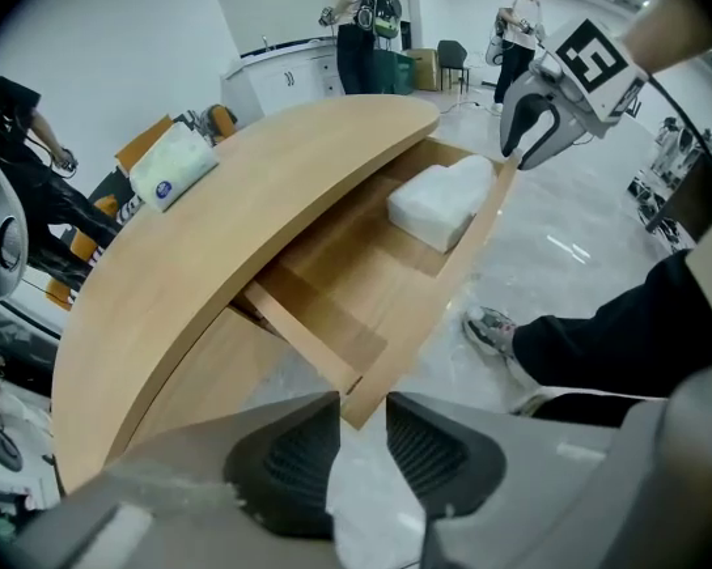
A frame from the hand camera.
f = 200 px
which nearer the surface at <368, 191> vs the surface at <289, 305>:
surface at <289, 305>
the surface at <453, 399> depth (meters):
0.410
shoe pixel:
<498, 335>
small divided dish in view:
No
